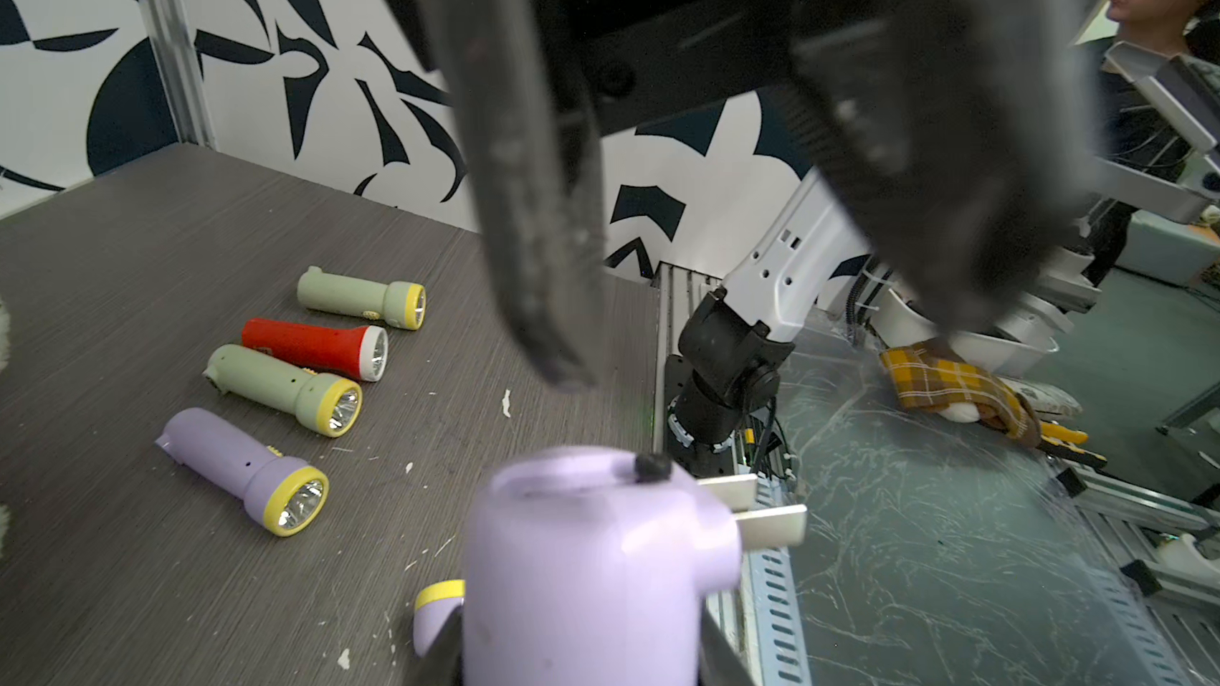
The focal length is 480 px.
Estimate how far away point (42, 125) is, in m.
0.542
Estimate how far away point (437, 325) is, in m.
0.541
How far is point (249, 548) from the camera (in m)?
0.333
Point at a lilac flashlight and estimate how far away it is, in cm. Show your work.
Pixel: (282, 489)
Endpoints: (169, 421), (316, 514)
Apparent size = √((316 - 169)² + (514 - 421)²) = 174 px
Real size ≈ 12.0 cm
Depth = focal length · real size / apparent size = 480 · 12.0 / 174 = 33.1 cm
